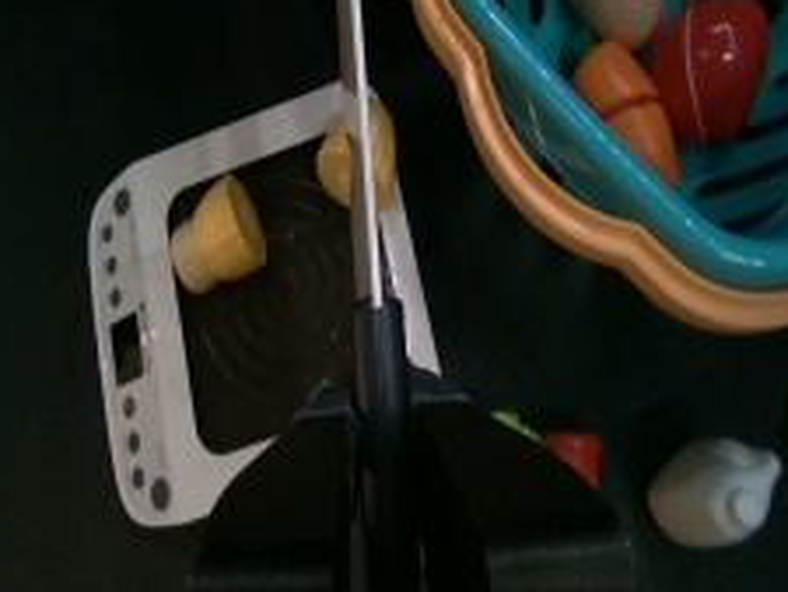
Input: Edge to edge, how wide is the white bottle? Answer in mm.
Output: It's about 54 millimeters across.
Input: What depth would a depth sensor at the camera report for the white bottle? Answer in mm.
Output: About 236 millimeters from the camera.
Input: Between the white scale at (166, 474) and the white bottle at (716, 492), what's the distance? Answer in mm.
Output: ~262 millimeters
Input: Where along the depth axis is the white scale at (166, 474), counting from the camera? Answer in mm.
Output: Close to 290 millimeters.
